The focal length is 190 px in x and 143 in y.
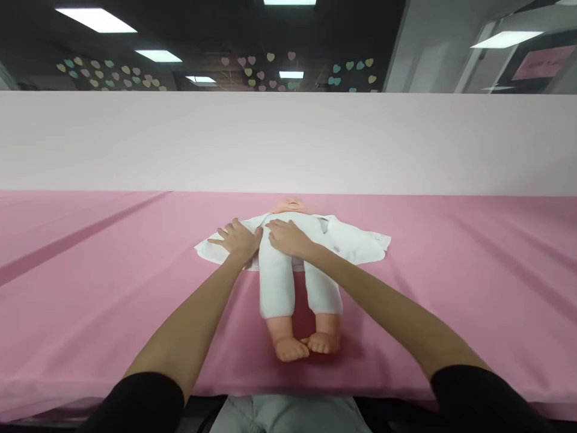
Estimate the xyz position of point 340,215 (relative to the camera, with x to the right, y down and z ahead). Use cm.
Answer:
(18.6, -0.6, 66.5)

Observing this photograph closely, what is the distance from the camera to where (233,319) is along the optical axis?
306 millimetres

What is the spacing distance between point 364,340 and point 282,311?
0.437ft

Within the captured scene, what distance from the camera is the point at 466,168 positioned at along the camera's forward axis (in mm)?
623

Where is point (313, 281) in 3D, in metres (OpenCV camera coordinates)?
(0.042, 0.146, 0.320)

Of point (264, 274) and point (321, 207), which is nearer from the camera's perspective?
point (264, 274)

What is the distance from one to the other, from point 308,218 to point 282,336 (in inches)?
13.79

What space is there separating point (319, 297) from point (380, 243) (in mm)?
269

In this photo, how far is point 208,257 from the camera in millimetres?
430

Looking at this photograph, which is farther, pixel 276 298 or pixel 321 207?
pixel 321 207

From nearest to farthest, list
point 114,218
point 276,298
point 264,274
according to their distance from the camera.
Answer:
point 276,298 < point 264,274 < point 114,218

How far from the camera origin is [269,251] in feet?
1.253

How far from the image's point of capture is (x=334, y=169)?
69.0 cm

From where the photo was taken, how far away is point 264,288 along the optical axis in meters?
0.312

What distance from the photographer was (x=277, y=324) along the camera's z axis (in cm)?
25.8

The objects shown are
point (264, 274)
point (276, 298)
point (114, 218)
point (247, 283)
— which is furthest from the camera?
point (114, 218)

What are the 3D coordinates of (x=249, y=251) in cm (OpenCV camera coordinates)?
(-8.0, 9.3, 38.0)

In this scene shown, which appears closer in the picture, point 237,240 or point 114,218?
point 237,240

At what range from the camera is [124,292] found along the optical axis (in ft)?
1.179

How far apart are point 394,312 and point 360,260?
8.56 inches

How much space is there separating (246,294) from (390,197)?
2.117ft

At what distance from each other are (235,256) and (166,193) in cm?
68.7

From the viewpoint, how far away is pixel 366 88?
5.777 feet
